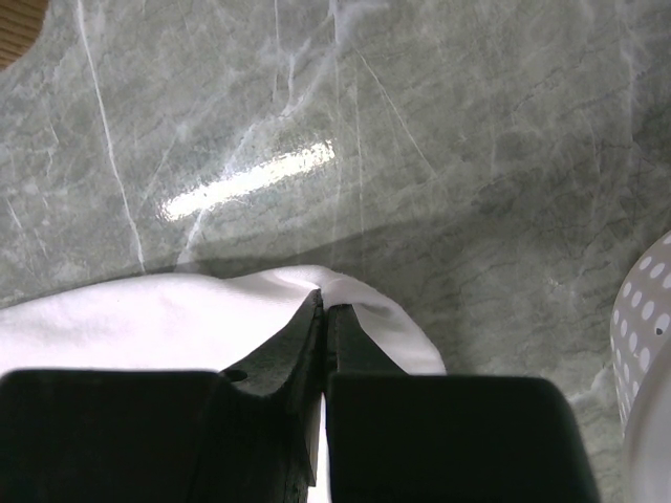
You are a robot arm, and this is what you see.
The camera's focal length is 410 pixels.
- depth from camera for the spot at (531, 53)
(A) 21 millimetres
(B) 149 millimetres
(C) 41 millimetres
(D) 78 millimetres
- B
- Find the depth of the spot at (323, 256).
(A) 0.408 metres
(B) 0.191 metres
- B
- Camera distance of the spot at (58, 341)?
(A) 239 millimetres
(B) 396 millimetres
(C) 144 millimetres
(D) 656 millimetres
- A
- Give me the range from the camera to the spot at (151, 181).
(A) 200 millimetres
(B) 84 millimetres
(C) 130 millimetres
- A
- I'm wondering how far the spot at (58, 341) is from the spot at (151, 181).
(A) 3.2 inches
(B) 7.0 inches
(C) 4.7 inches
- C
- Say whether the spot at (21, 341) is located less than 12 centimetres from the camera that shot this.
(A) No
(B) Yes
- A
